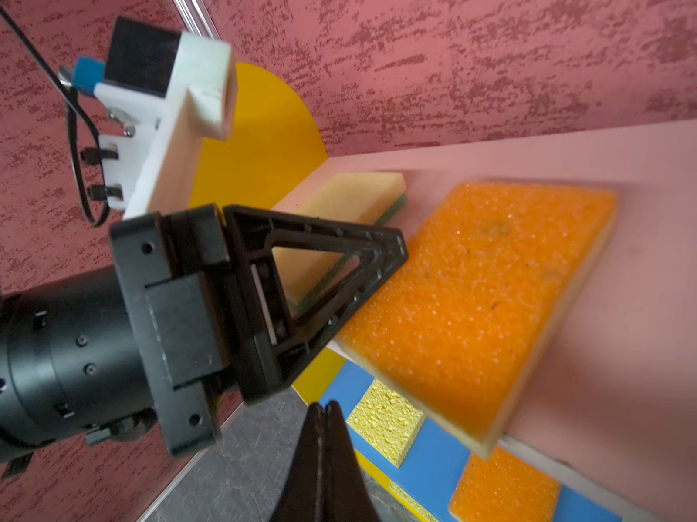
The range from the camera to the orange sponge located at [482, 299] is 120 mm.
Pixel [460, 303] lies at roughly 123 mm from the camera.
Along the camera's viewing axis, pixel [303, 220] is 114 mm out.
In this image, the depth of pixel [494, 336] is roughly 109 mm.
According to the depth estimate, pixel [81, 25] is 375 mm from the camera.
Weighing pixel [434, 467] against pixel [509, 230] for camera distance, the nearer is pixel [509, 230].
